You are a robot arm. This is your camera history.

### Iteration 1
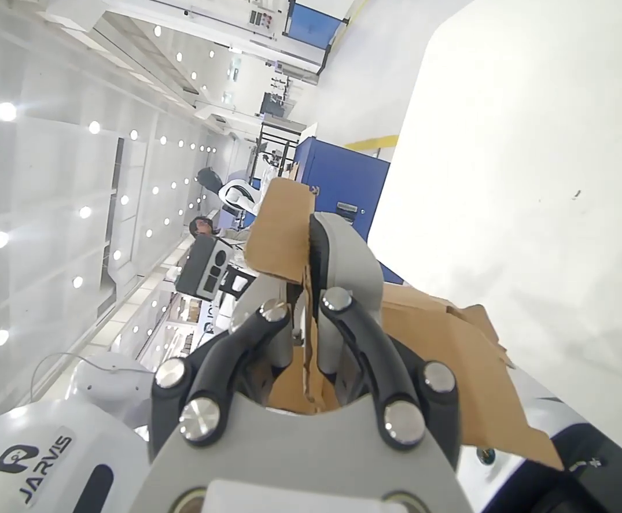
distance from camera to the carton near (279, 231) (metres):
0.1
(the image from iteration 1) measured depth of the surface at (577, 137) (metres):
0.3
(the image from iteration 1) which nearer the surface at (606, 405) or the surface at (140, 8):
surface at (606, 405)

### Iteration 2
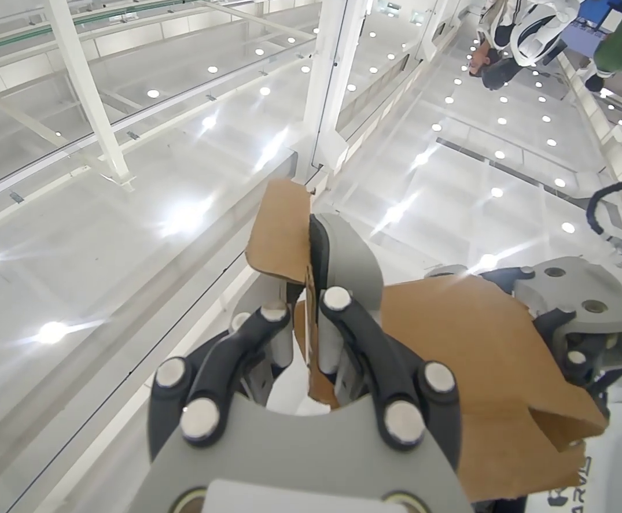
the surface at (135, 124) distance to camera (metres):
4.4
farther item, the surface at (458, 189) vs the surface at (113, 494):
surface at (458, 189)

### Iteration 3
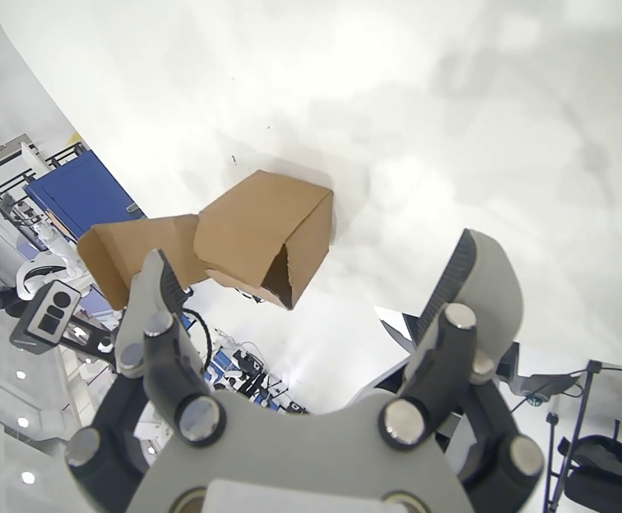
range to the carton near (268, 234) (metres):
0.2
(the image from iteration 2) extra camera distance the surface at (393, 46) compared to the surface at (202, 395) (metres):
6.2
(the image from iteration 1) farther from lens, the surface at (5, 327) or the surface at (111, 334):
surface at (111, 334)
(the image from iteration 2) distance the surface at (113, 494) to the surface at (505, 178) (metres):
7.1
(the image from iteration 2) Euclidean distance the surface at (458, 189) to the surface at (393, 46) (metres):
4.1
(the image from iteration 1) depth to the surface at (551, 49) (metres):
0.4
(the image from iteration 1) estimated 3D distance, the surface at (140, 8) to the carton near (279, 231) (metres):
5.5
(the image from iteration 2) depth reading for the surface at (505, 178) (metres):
5.1
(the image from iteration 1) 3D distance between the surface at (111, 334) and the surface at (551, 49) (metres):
6.7
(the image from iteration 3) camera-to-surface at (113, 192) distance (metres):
1.1
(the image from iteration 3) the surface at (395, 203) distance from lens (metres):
0.2
